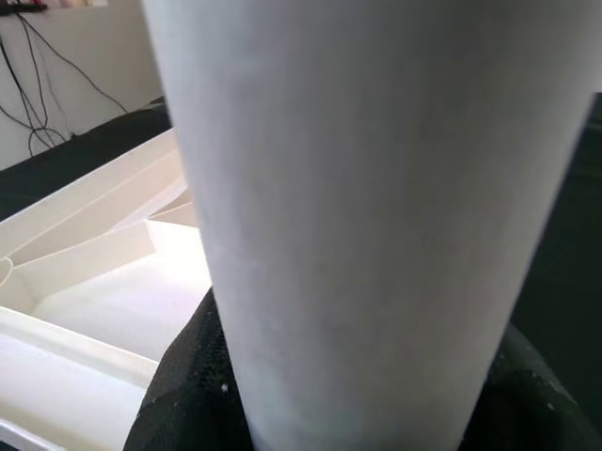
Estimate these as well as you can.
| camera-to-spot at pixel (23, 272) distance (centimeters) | 24.7 |
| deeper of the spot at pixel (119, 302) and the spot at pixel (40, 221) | spot at pixel (40, 221) |
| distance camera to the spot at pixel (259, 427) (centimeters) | 6.2 |
